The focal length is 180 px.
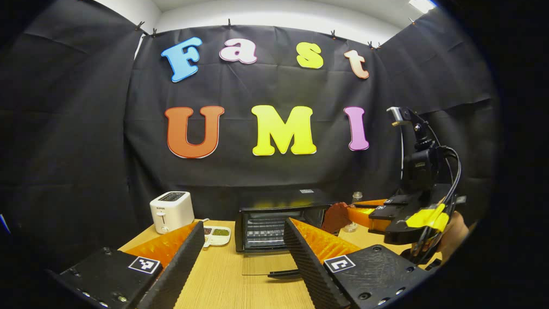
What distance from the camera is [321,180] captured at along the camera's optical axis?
0.856 meters

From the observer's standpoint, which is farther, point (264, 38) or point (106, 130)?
point (264, 38)

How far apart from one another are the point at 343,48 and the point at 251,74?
0.752 m

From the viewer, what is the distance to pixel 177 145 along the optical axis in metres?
0.724

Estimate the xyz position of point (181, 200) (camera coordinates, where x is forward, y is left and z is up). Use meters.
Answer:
(0.551, 0.336, -0.199)

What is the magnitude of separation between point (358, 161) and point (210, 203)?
2.677ft

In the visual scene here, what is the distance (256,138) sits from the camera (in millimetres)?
816

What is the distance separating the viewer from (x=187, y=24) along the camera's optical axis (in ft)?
2.444

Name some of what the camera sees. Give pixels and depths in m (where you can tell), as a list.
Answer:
- food [334, 217]
- white toaster [171, 211]: 0.486 m
- small white dish [216, 234]: 0.548 m
- black electric oven [275, 224]: 0.624 m

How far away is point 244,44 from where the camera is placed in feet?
2.691

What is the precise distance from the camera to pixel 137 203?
0.658m

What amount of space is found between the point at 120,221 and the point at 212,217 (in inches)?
18.97

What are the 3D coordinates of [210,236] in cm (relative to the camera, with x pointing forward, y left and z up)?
(52.7, 21.3, -33.8)

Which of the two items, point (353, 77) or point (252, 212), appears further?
point (353, 77)

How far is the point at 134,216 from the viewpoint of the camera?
24.49 inches

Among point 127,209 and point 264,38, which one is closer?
point 127,209

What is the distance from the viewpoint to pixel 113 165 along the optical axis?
51.7 cm

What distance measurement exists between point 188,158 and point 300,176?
1.780 ft
